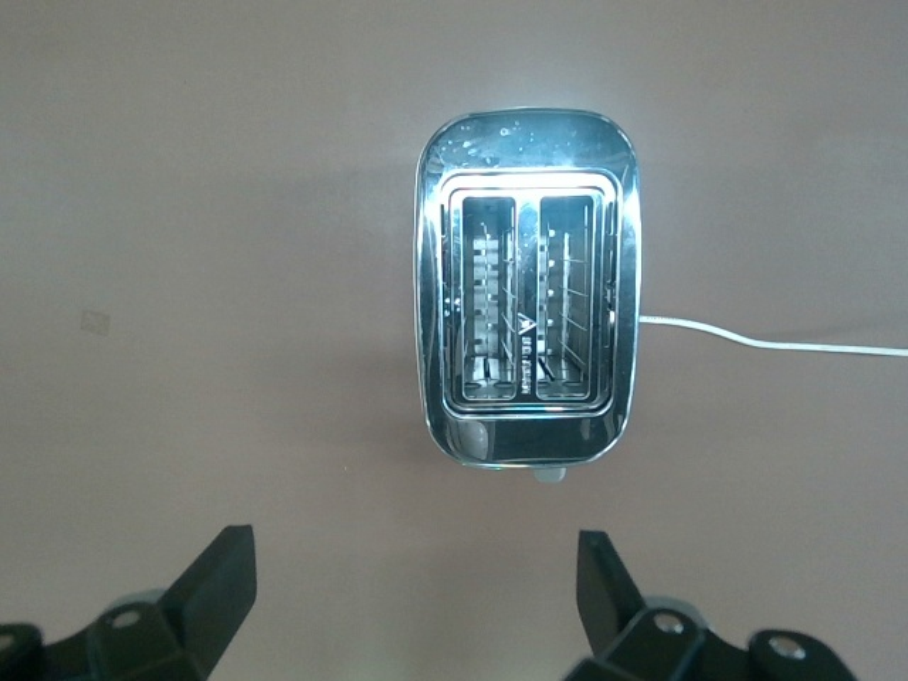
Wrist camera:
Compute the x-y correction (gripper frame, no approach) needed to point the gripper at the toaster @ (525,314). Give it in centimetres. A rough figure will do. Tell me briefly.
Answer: Move the gripper 6 centimetres right and 5 centimetres up.
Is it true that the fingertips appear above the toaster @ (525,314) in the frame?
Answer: No.
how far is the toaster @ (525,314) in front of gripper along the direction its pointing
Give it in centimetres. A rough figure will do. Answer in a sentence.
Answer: To be level with the toaster @ (525,314), the gripper must still advance 22 centimetres.
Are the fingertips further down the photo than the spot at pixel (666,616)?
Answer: No.
